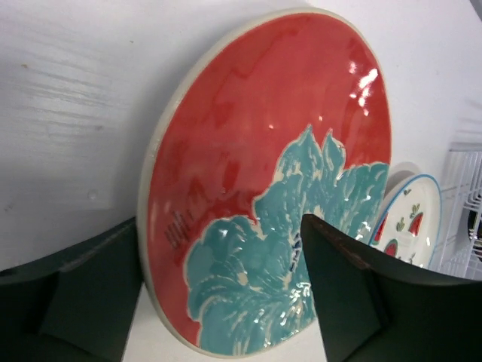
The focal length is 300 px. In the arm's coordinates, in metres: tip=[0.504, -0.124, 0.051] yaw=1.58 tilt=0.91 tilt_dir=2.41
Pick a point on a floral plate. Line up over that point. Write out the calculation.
Floral plate: at (272, 135)
Spot straight below the gripper: (212, 212)
Gap right in the picture ≈ 0.042 m
Gap up in the picture ≈ 0.039 m
Picture right, in the arm's axes = (cos(yaw), sin(yaw)) = (cos(1.58), sin(1.58)) = (-0.009, 1.000)
Picture up, in the arm's axes = (-sin(yaw), cos(yaw)) = (-1.000, -0.009)
Move = gap right × picture right + gap up × picture up = 0.042 × (-0.009, 1.000) + 0.039 × (-1.000, -0.009) = (-0.039, 0.042) m
New position = tip + move = (0.504, -0.124) + (-0.039, 0.042) = (0.465, -0.082) m
Distance to move = √((-0.039)² + 0.042²) = 0.057 m
Lined up already (within 0.02 m)? 0.057 ≥ 0.02, so no
